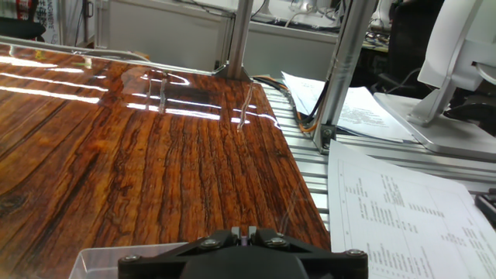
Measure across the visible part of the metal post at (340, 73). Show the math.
Real size ≈ 3.5 cm
Edge pixels: (329, 70), (351, 77)
Size in pixels = √((351 − 329)² + (77 − 70)²) = 23 px
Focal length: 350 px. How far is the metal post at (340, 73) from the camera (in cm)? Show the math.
Distance = focal length × real size ÷ size in pixels = 350 × 3.5 ÷ 23 = 53.3 cm
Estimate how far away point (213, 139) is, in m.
0.524
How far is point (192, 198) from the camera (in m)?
0.388
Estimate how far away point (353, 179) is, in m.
0.494
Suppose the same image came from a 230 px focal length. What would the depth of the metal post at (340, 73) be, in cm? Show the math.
Distance = focal length × real size ÷ size in pixels = 230 × 3.5 ÷ 23 = 35.0 cm
